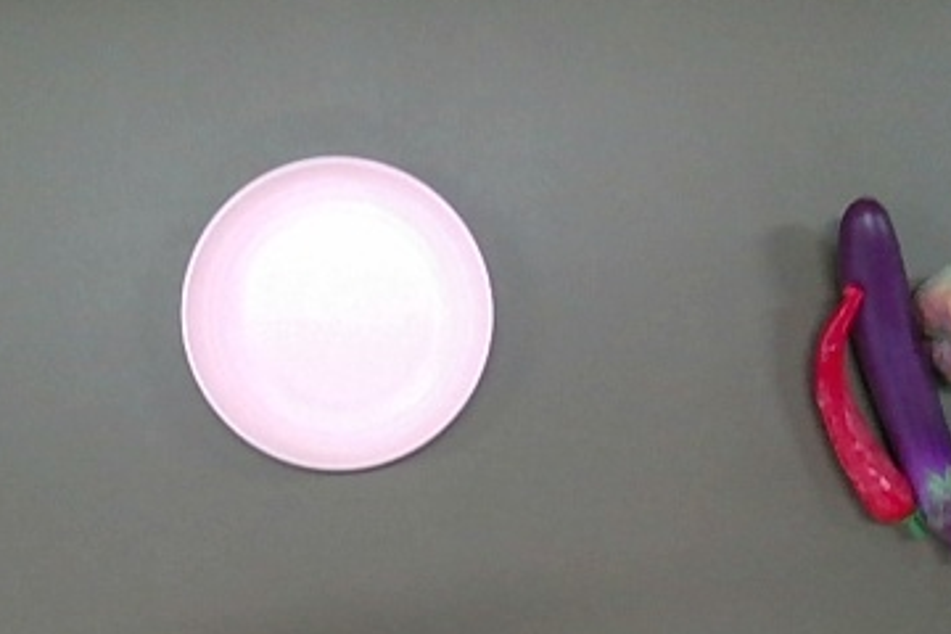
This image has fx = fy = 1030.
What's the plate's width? 19.6 cm
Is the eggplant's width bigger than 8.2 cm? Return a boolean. False
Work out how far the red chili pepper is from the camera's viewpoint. 67.1 cm
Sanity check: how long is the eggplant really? 23.6 cm
